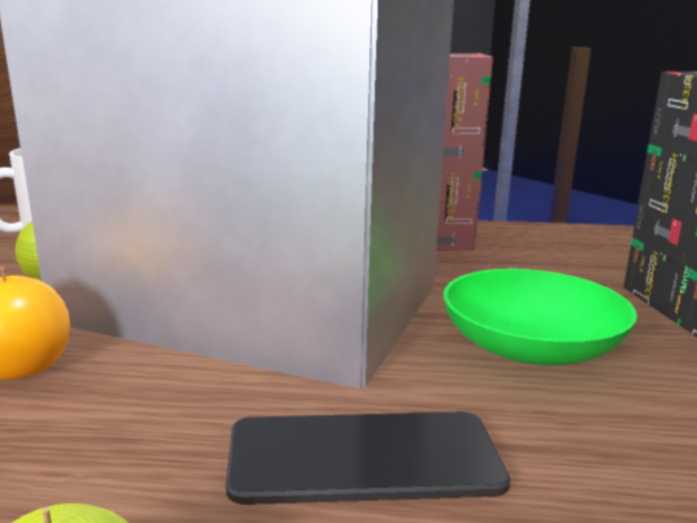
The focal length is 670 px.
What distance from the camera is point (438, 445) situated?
0.40m

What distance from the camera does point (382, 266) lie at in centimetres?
47.8

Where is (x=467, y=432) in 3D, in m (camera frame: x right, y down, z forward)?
(0.072, 0.104, 0.414)

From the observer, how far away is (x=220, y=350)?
50.8 cm

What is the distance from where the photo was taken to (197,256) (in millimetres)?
488

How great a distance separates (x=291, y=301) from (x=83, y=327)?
0.659 ft

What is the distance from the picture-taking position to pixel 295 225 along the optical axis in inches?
17.78

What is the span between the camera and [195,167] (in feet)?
1.52

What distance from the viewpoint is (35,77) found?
19.20 inches

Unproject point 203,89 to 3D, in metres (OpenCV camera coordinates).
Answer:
(-0.096, -0.114, 0.443)

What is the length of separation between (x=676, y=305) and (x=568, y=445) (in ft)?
0.77

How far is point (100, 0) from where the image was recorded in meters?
0.45

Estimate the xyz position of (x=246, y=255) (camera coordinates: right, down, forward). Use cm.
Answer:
(-7.2, -0.4, 47.3)

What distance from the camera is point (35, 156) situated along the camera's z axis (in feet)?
1.68
